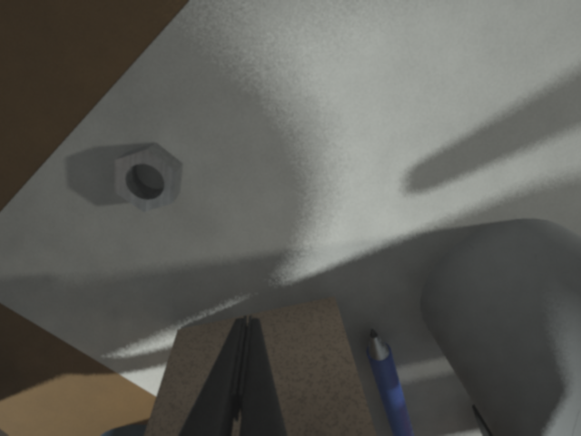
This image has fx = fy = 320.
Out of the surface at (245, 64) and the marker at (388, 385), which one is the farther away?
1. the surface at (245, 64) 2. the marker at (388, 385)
2.
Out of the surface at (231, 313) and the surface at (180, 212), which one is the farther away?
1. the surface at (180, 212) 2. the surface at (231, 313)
2.
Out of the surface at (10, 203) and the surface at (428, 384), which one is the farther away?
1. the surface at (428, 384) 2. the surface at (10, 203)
1.
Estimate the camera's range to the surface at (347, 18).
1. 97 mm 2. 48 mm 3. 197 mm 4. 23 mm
1.
